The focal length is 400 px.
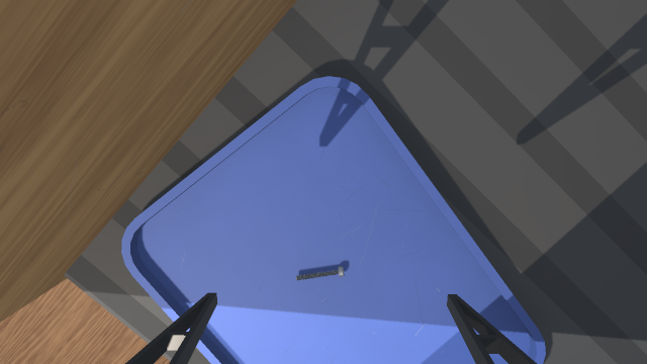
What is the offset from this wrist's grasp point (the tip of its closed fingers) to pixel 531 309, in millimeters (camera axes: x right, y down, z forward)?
(117, 28, 74)

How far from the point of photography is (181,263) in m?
0.23

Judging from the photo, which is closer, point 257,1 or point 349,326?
point 257,1

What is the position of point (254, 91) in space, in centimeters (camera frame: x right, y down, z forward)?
(-3.7, -4.8, 21.0)

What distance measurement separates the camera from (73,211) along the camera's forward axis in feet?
0.54

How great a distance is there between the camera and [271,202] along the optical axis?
0.22 meters

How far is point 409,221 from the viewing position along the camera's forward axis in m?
0.22

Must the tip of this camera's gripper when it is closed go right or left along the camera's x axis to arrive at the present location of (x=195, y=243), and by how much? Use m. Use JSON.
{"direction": "left", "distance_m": 0.076}

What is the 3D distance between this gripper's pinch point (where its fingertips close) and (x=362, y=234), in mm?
70

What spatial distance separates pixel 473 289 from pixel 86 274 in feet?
0.74

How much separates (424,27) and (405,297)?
0.483ft

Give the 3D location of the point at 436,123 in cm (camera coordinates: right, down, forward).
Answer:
(6.0, -3.1, 21.0)

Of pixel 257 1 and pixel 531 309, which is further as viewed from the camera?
pixel 531 309

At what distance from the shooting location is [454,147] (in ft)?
0.69

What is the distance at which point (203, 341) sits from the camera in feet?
0.76

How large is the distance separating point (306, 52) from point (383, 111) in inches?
2.01

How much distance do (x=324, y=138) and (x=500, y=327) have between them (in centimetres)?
14.9

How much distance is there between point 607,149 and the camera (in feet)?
0.69

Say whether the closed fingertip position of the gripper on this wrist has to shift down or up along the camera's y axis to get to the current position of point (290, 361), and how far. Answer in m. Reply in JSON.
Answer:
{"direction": "down", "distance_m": 0.062}

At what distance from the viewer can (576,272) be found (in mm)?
224

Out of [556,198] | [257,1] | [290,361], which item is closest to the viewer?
[257,1]

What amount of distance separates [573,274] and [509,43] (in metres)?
0.13

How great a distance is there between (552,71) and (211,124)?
0.18 m

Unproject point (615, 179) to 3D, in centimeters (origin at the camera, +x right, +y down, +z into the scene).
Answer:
(15.6, -0.1, 21.2)

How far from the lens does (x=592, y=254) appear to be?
8.71 inches

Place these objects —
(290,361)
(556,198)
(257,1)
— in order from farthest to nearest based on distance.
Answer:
(290,361) → (556,198) → (257,1)

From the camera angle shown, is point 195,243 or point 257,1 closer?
point 257,1
